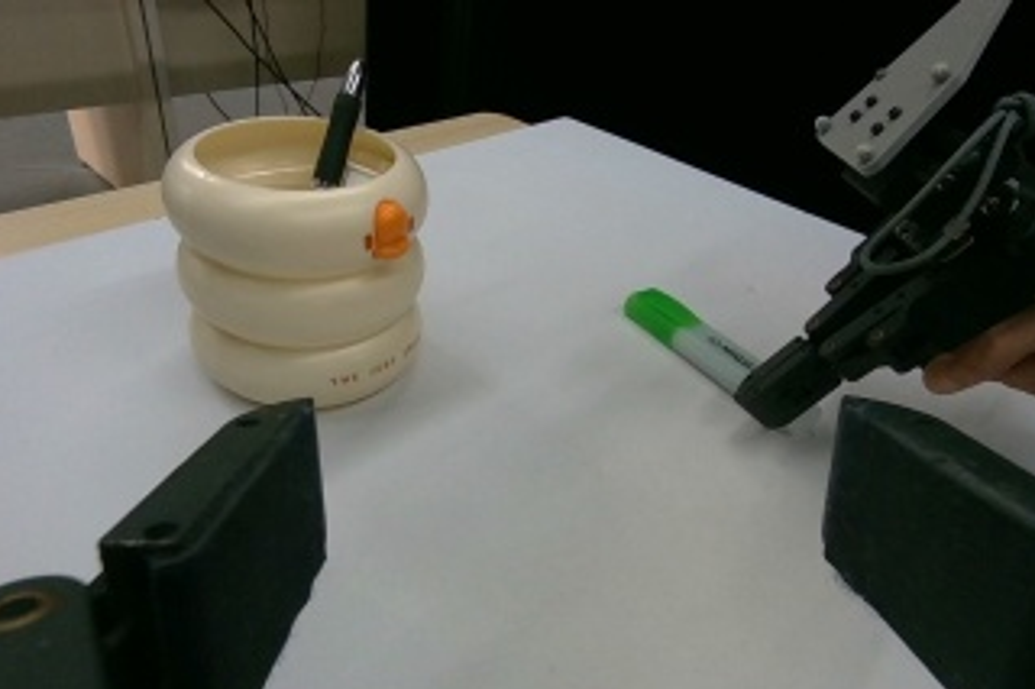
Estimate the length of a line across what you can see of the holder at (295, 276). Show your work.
Physical size ≈ 9.6 cm
Edges: (181, 269), (423, 253)
Size in pixels = √((423 − 181)² + (269 − 253)²) = 243 px
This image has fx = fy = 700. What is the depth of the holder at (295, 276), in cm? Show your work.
Distance from the camera = focal length × physical size / size in pixels = 700 × 9.6 / 243 = 27.7 cm
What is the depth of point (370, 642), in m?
0.22
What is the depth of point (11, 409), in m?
0.28
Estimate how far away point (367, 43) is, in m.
1.46
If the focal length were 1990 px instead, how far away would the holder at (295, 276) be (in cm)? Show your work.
Distance from the camera = focal length × physical size / size in pixels = 1990 × 9.6 / 243 = 78.6 cm
